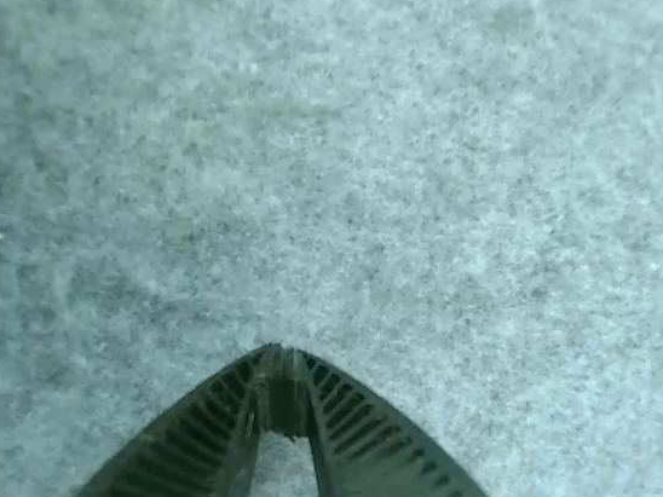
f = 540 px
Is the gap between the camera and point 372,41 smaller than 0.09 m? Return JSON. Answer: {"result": false}
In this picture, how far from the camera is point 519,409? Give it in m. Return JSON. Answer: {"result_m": 0.136}
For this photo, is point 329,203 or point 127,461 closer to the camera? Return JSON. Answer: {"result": "point 127,461"}
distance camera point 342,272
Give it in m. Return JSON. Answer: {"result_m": 0.133}
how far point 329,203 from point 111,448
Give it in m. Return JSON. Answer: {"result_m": 0.075}
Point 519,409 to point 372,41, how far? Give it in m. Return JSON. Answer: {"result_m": 0.099}
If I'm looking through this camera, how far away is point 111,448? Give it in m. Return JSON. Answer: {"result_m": 0.122}
